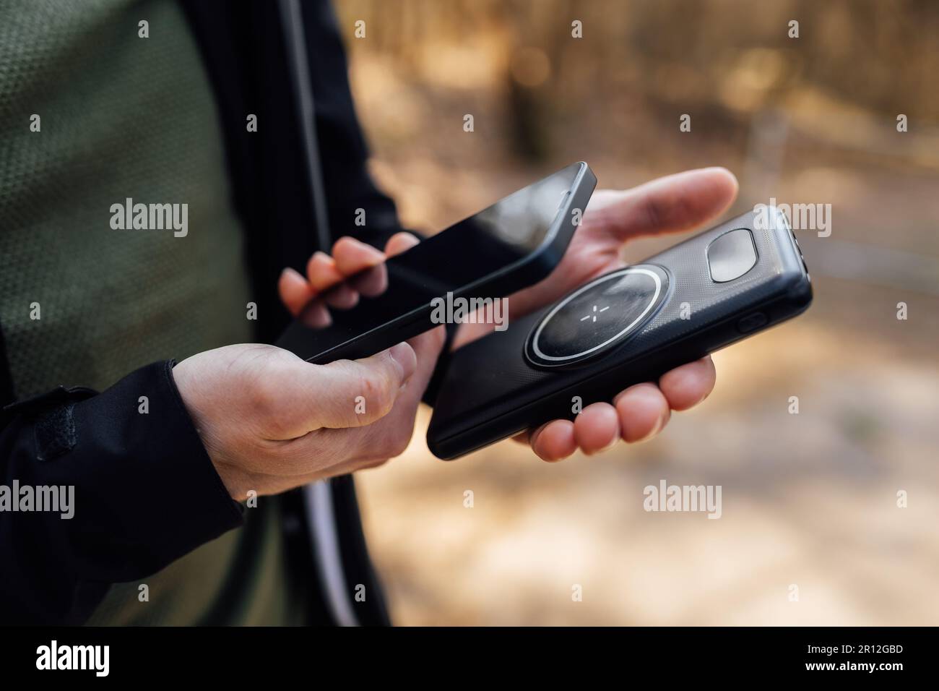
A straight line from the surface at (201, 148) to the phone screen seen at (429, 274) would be 11.2 centimeters long.
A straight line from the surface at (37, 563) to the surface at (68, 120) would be 15.5 centimeters long.
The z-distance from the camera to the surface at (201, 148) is 47.6 centimeters.
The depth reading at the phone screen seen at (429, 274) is 44.2 centimeters.
